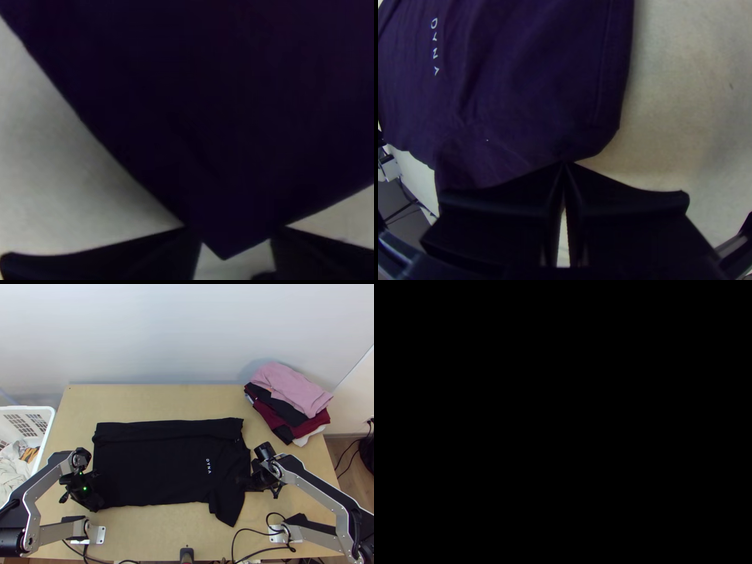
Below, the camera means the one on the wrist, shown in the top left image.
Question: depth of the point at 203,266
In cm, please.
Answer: The point at 203,266 sits about 13.0 cm away.

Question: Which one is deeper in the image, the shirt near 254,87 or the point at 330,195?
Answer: The point at 330,195 sits farther back.

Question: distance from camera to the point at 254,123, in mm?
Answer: Its depth is about 92 mm.

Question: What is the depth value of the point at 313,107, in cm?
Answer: It's roughly 9.2 cm from the lens.

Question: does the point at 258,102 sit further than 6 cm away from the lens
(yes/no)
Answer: yes

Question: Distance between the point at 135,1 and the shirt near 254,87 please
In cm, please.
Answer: Looks like 4.8 cm.

